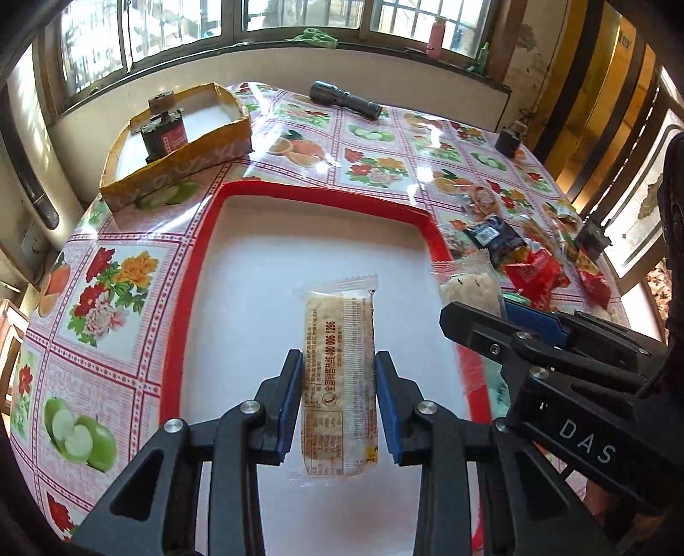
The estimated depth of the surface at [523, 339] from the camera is 8.6 centimetres.
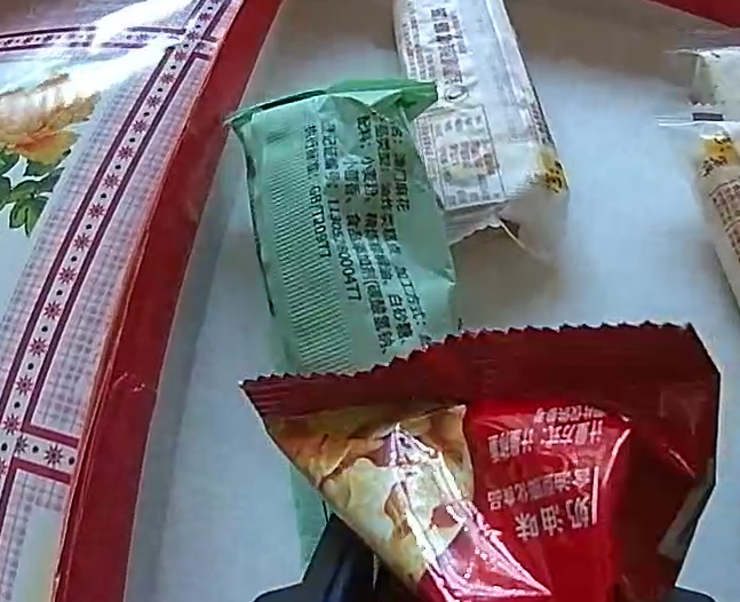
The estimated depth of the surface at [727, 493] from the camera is 13.5 centimetres.
